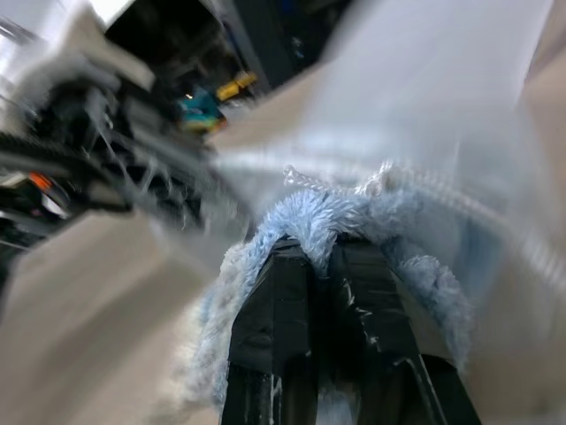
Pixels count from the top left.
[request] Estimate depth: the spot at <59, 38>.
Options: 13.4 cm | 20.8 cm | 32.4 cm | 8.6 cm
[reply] 13.4 cm
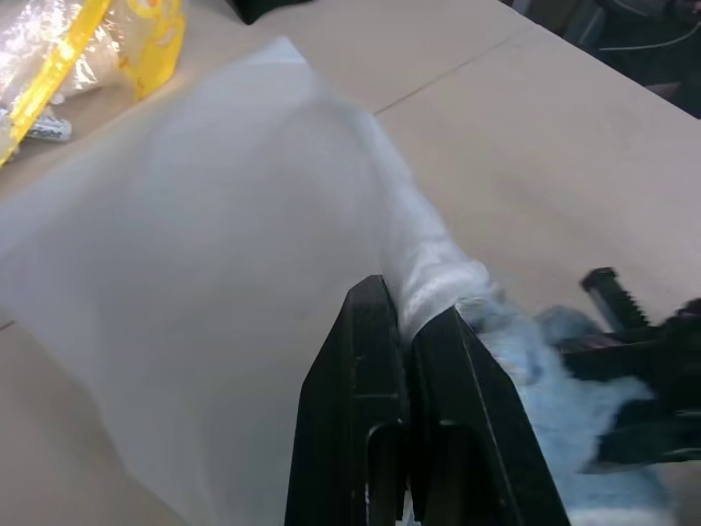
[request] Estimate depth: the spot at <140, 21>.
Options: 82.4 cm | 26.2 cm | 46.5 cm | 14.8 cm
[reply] 26.2 cm
